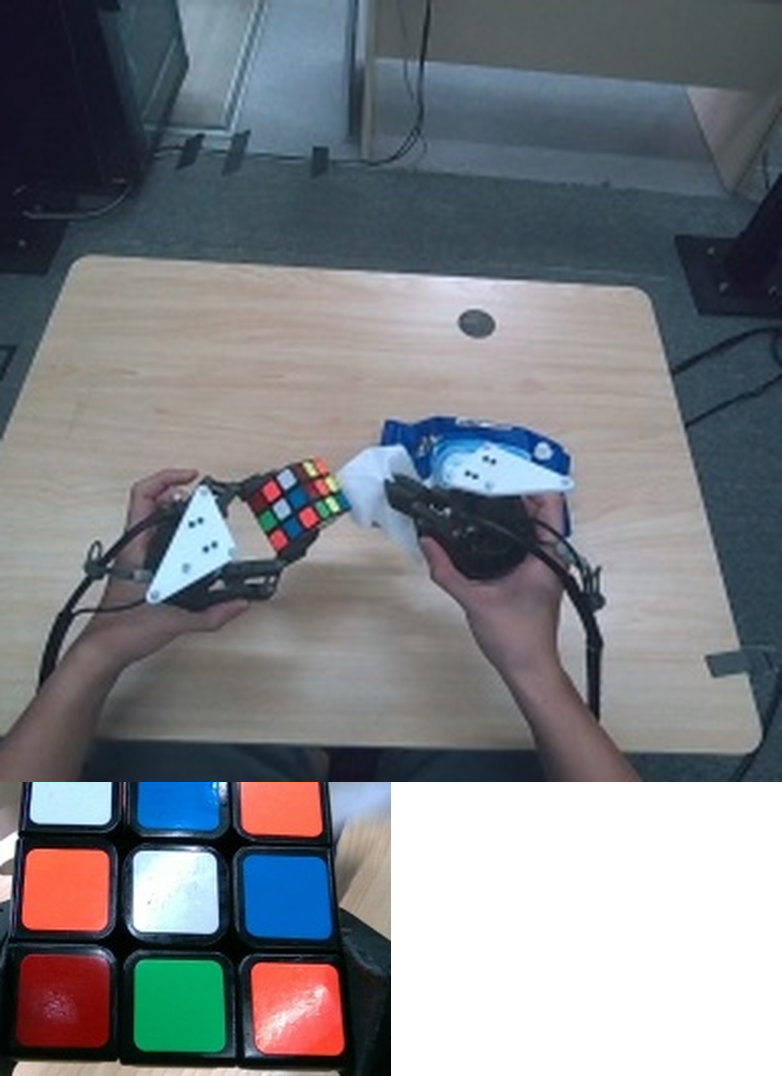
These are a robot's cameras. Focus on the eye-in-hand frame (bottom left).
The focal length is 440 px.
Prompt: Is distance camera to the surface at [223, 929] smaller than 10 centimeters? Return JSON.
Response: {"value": true}

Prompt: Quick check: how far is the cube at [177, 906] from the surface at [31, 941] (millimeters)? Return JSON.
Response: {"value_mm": 28}

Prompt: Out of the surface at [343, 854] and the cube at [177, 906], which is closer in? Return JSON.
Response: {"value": "cube at [177, 906]"}

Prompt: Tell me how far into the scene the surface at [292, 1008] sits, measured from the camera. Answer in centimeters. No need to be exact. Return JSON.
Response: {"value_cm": 8}

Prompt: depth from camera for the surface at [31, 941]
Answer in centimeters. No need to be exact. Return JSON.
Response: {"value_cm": 8}

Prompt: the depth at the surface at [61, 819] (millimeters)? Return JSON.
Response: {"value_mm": 82}

